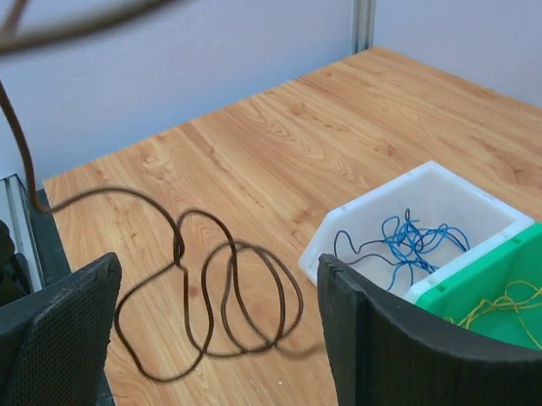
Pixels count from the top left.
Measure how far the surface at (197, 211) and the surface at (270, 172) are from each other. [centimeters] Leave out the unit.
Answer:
12.3
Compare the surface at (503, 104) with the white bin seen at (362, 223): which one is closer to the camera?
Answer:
white bin seen at (362, 223)
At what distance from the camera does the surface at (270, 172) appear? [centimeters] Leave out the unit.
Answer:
61.3
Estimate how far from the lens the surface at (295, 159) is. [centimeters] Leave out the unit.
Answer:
63.1
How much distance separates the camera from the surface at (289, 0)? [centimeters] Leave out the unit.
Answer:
77.8
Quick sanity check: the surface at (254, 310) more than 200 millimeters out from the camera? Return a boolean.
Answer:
true
